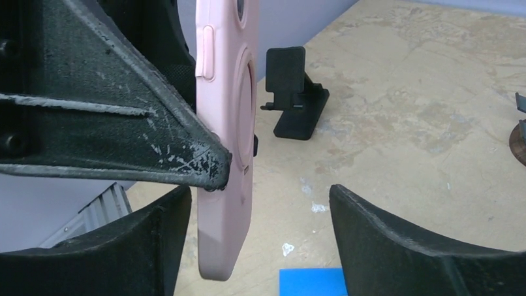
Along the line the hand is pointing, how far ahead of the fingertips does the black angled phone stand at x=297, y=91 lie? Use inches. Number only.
10.6

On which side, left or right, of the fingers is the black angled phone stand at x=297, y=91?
right

